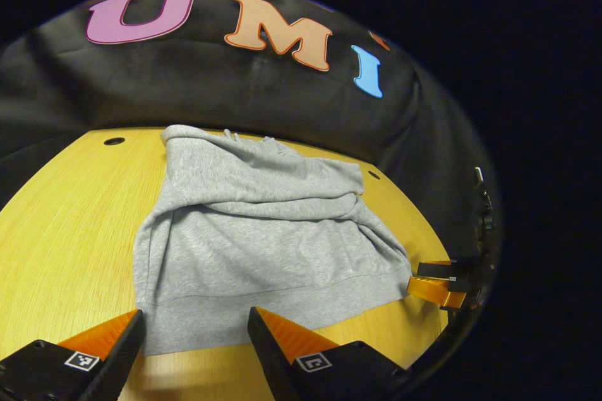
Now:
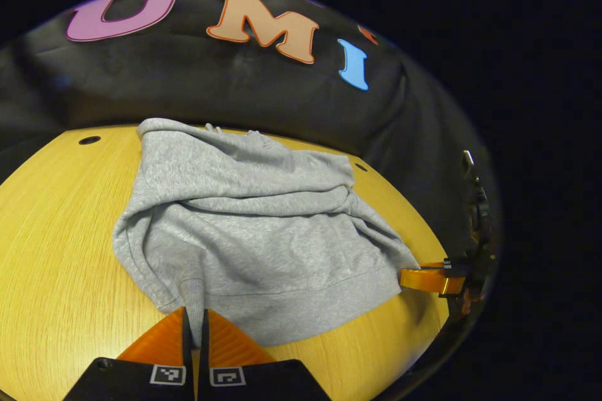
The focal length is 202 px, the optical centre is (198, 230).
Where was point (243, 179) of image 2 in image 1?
[259, 186]
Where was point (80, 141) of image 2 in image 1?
[105, 142]
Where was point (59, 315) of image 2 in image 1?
[89, 298]
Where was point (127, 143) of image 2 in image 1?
[150, 145]
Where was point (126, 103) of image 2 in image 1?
[149, 107]
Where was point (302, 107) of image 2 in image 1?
[317, 114]
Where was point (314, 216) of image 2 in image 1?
[322, 221]
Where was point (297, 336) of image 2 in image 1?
hidden
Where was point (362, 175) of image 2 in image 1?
[374, 183]
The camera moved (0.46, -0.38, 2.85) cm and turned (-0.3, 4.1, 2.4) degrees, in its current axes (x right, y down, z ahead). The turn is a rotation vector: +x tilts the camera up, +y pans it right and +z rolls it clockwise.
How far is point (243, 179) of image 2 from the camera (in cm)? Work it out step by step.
Match in image 1: (259, 186)
Lens distortion: too large to triangulate
Depth by eye ≈ 24.6 cm
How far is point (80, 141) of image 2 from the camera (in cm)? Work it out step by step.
Match in image 1: (105, 142)
Lens distortion: too large to triangulate
Depth by eye ≈ 38.2 cm
